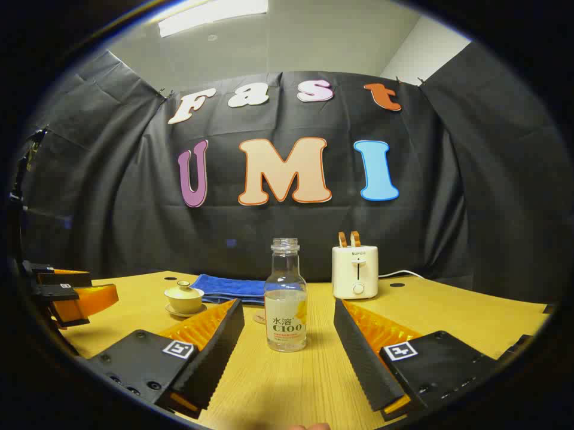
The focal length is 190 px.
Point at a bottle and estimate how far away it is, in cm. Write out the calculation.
Position in the image: (286, 298)
Edges: (263, 295), (307, 295)
Size in pixels = 307 - 263 = 44 px
Actual size ~ 5.9 cm
Distance from the camera = focal length * actual size / size in pixels = 190 * 5.9 / 44 = 25.5 cm
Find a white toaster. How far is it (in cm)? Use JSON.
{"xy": [354, 272], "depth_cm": 47.8}
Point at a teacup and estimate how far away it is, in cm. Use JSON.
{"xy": [184, 297], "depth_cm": 31.3}
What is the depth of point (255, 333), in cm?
29.5
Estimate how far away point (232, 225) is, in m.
0.752
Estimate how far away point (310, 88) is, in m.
0.818
